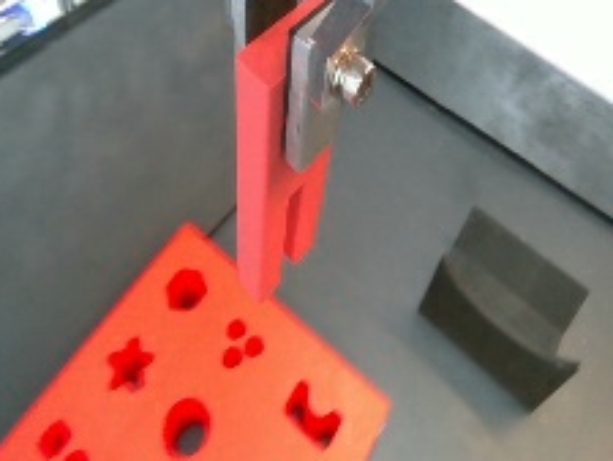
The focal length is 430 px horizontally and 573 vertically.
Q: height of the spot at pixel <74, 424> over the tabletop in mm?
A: 48 mm.
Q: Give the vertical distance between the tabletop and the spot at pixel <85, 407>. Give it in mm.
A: 48 mm.
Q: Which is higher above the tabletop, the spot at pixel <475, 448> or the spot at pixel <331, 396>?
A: The spot at pixel <331, 396>.
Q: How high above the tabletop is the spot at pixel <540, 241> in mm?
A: 0 mm.
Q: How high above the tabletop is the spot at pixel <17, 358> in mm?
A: 38 mm.
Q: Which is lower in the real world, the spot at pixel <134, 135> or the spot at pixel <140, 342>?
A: The spot at pixel <140, 342>.
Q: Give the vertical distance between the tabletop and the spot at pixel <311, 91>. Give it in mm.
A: 321 mm.
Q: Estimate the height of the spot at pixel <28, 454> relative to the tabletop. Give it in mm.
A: 47 mm.
